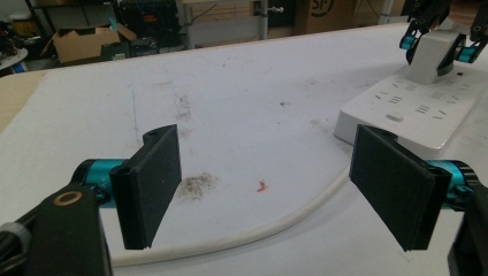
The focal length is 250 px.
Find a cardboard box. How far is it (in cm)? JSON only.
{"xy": [323, 15], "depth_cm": 247.8}
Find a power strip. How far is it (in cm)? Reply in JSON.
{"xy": [420, 112], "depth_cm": 23.0}
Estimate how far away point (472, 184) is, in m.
0.071
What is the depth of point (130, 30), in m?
2.486
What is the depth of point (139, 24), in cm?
249.6
